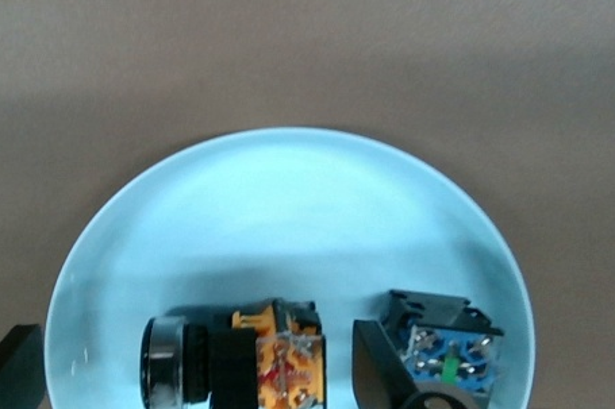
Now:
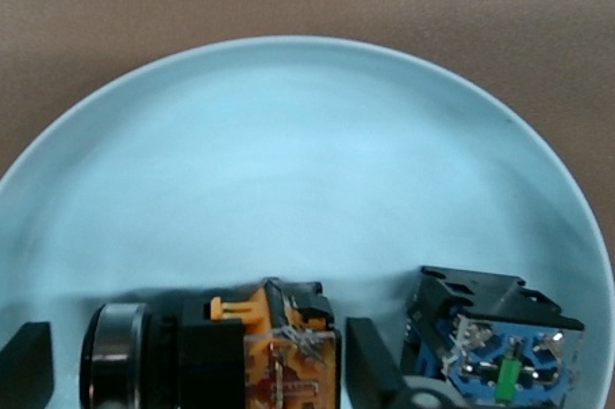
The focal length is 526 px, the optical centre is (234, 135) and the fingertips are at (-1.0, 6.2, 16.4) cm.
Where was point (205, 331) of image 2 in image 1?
[228, 336]
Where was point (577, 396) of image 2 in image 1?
[509, 386]
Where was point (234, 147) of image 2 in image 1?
[251, 201]
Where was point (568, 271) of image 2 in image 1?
[497, 292]
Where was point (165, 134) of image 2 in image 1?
[200, 191]
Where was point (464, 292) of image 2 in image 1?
[418, 308]
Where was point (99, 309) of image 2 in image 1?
[151, 320]
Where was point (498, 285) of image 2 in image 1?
[446, 304]
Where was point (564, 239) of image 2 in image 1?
[494, 271]
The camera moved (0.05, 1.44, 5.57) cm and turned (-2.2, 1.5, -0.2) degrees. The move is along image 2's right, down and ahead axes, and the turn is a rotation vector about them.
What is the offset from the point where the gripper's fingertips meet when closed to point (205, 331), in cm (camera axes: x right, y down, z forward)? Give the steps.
Match in image 1: (228, 336)
Lens distortion: small
Corrected for the turn = (228, 336) rotated by (2.2, -1.5, 0.2) degrees = (214, 313)
Parallax in y = 313 - 331 = -18 px
Pixels from centre = 313 - 135 = 178 px
Depth = (focal length × move down - pixels from centre × move ahead) / parallax = (526 × 1.44 - 178 × 5.57) / (-18) = (757.44 - 991.46) / (-18) = -234.02 / (-18) = 13.0 cm
Right of the camera = (x - centre x) × depth / focal length = (205 - 234) × 13.0 / 526 = -0.7 cm
Down from the camera = (y - centre y) × depth / focal length = (331 - 135) × 13.0 / 526 = 4.8 cm
From the fingertips = (right, down, depth) - fingertips = (-0.7, 4.8, 13.0) - (-1.0, 6.2, 16.4) = (0.3, -1.4, -3.4) cm
Between the fingers? maybe
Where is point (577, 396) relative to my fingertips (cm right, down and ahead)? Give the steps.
Match in image 1: (509, 386)
Lens distortion: small
Corrected for the turn = (509, 386) rotated by (2.2, -1.5, 0.2) degrees = (486, 359)
Parallax in x = 486 - 577 = -91 px
Pixels from centre = 486 - 234 = 252 px
Depth = (focal length × move right - pixels from centre × move ahead) / parallax = (526 × 0.05 - 252 × 5.57) / (-91) = (26.3 - 1403.64) / (-91) = -1377.34 / (-91) = 15.1 cm
Right of the camera ≈ 10.0 cm
Down from the camera ≈ 7.6 cm
From the fingertips = (right, down, depth) - fingertips = (10.0, 7.6, 15.1) - (-1.0, 6.2, 16.4) = (11.0, 1.4, -1.3) cm
Between the fingers? no
